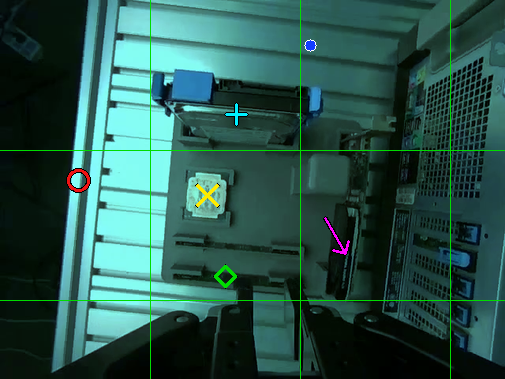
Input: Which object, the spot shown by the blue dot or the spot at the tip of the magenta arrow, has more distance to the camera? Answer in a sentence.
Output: My answer is the spot shown by the blue dot.
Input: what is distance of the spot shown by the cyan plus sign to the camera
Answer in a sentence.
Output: I'd say 217 mm.
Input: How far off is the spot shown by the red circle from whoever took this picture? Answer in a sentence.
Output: It's 361 mm away.
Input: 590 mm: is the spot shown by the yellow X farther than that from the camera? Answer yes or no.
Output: no
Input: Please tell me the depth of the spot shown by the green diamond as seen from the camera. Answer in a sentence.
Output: Its depth is about 358 mm.
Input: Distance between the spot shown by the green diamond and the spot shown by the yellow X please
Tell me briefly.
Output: Roughly 97 mm in a straight line.
